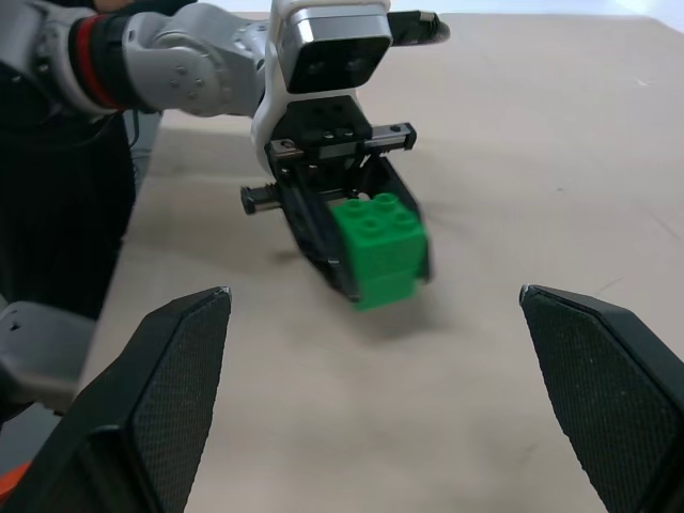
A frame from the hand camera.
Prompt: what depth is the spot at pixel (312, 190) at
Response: 209 millimeters

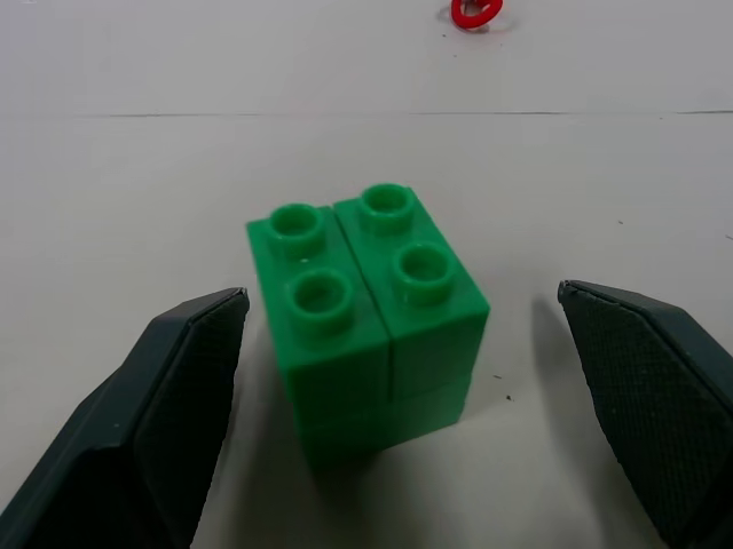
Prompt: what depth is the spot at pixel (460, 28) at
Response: 223 millimeters

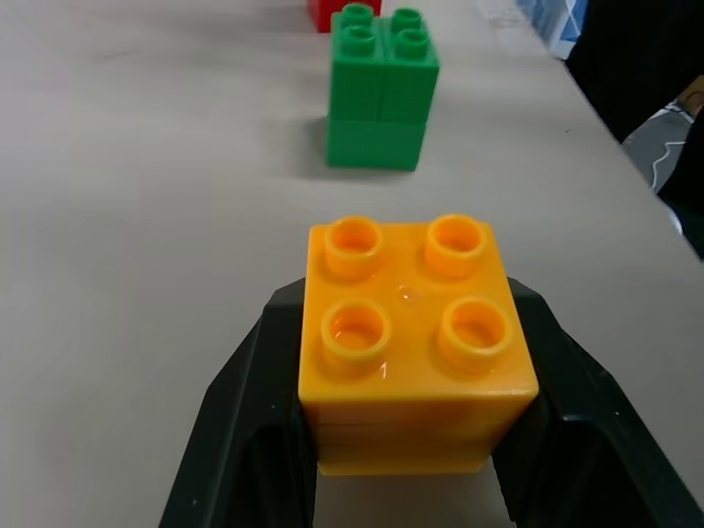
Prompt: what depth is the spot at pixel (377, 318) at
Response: 64 millimeters

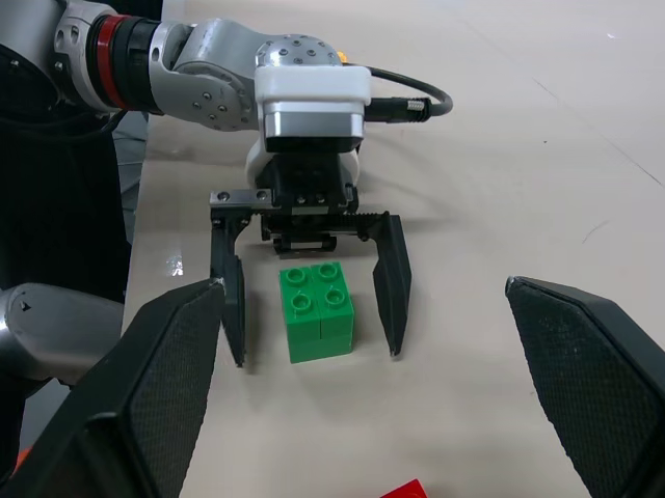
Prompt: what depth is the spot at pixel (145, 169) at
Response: 305 millimeters

